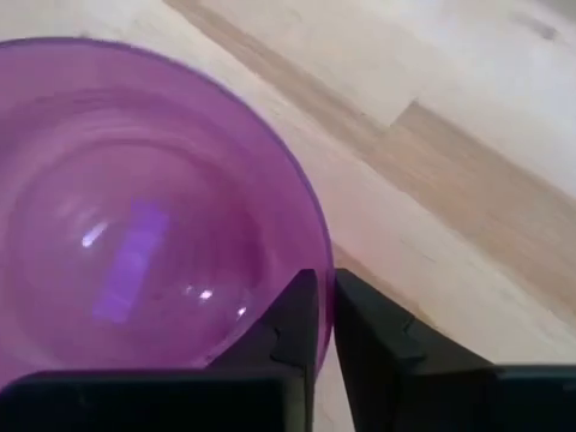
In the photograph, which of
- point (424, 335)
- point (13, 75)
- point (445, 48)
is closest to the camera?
point (424, 335)

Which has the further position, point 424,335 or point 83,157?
point 83,157

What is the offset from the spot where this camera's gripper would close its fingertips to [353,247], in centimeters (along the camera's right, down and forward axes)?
(1.2, -0.8, 3.1)

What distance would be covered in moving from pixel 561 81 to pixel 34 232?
182 mm

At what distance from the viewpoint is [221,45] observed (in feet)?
0.520

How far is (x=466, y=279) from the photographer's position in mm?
129

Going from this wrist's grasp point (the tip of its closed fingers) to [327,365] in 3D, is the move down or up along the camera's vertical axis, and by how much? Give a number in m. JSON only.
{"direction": "down", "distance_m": 0.034}

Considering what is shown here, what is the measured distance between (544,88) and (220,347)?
139mm

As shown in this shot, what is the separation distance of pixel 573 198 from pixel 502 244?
26 millimetres

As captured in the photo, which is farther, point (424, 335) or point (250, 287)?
point (250, 287)

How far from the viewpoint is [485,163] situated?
0.130 m

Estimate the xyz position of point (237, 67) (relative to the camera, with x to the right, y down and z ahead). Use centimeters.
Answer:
(-2.0, -5.9, 15.6)

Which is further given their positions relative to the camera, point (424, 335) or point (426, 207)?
point (426, 207)

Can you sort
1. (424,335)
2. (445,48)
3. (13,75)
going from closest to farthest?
1. (424,335)
2. (13,75)
3. (445,48)

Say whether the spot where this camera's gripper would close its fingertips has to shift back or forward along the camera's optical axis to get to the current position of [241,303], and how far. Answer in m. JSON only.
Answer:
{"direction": "forward", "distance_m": 0.027}

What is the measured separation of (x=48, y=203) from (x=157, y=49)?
0.259 feet

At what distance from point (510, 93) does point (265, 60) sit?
0.292 feet

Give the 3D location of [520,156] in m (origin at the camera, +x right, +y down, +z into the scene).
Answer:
(0.077, -0.020, 0.128)

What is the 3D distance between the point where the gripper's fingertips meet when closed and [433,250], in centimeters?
4.5

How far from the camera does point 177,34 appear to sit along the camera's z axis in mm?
164

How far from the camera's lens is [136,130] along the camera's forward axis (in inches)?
5.03

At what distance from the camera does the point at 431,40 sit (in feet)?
0.451

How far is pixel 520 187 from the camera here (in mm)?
127

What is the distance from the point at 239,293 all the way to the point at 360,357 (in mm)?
68

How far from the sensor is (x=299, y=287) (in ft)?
0.299

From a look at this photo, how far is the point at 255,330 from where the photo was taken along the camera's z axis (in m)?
0.069

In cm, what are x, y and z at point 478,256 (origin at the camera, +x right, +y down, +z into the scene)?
(6.3, 1.3, 12.9)
